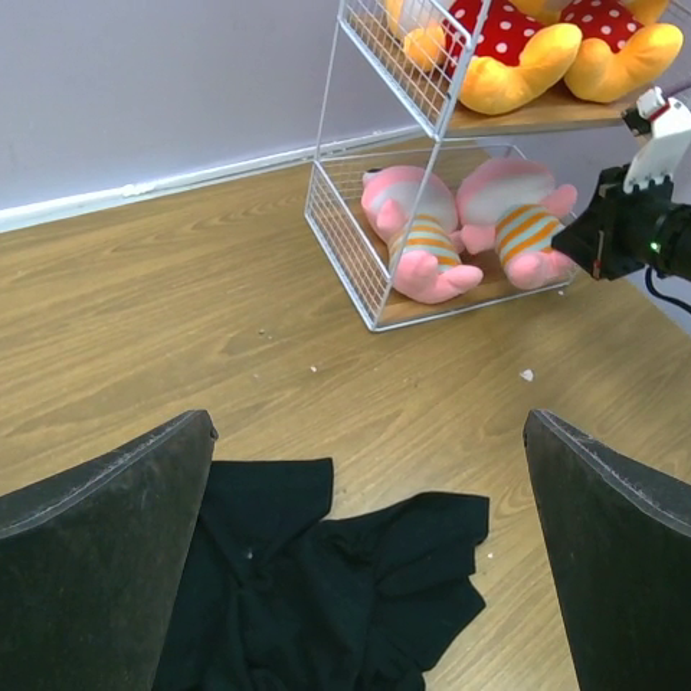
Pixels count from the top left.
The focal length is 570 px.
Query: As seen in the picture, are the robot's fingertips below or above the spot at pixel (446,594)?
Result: In the picture, the robot's fingertips are above the spot at pixel (446,594).
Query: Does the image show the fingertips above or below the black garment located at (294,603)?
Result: In the image, the fingertips are above the black garment located at (294,603).
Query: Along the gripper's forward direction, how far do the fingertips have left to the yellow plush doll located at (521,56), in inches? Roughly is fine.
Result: Still 14 inches.
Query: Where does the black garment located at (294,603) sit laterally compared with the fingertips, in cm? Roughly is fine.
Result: Just about 6 centimetres left.
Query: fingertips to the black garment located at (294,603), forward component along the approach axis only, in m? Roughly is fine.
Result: Approx. 0.04 metres.
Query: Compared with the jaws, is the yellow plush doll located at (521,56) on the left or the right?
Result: That's right.
